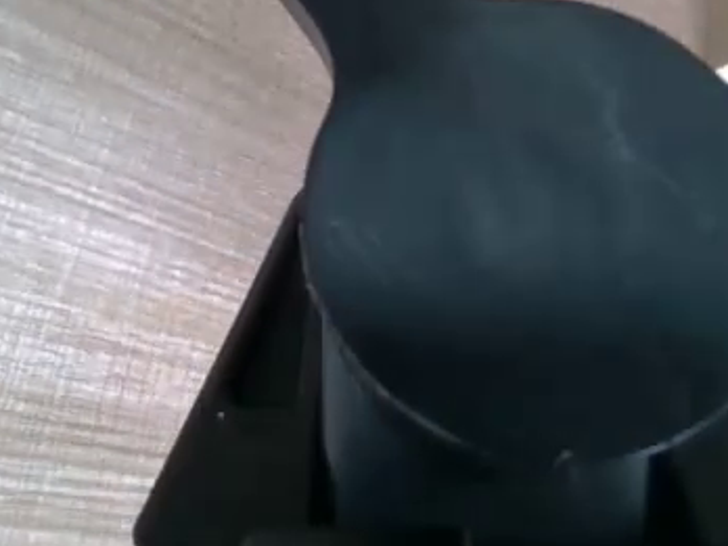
Query: Is the point at (57, 91) in front of the point at (206, 17), as seen from the camera? Reply YES or NO.
Result: YES
Query: Between the point at (239, 210) and the point at (149, 471), what's closest to the camera?
Result: the point at (149, 471)
Query: depth from camera for the point at (216, 59)
Result: 20.4 centimetres
Query: Depth to the point at (21, 400), please.
Result: 16.1 centimetres
Query: How far is the point at (21, 400) to the point at (149, 471)?
Result: 3.5 centimetres
